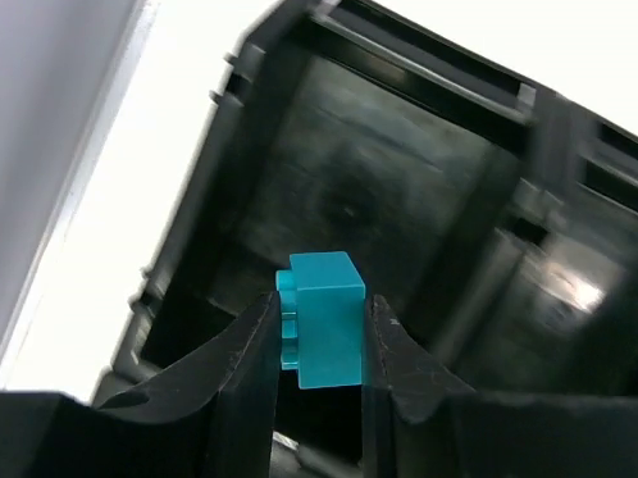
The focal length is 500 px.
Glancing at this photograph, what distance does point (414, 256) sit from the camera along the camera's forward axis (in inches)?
9.99

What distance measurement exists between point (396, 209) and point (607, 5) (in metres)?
0.136

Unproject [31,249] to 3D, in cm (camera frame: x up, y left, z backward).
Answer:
(-0.6, 17.0, -29.9)

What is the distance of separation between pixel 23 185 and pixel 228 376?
0.253m

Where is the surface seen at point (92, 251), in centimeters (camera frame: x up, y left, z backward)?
(-0.7, 12.7, -28.4)

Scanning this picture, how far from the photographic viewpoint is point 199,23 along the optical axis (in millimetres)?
254

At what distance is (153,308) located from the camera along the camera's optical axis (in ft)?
0.639

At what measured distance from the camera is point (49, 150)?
0.919 feet

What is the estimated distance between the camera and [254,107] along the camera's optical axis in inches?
7.51

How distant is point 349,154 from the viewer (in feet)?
0.819

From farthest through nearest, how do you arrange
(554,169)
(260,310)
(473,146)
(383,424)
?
(473,146)
(554,169)
(260,310)
(383,424)

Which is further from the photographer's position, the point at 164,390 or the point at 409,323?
the point at 409,323

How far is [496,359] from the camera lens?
0.859ft

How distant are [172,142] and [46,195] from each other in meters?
0.086

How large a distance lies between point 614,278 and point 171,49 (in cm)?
25.4

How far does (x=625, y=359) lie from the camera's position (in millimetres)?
252

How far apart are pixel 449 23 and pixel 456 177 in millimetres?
73

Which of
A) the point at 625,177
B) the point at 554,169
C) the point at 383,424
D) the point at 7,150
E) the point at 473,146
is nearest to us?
the point at 383,424

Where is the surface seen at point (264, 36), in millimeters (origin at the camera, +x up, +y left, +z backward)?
(71, 19, -179)

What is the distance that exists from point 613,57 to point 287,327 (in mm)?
206

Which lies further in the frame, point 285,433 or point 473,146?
point 473,146

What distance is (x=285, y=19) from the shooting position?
18.7 cm
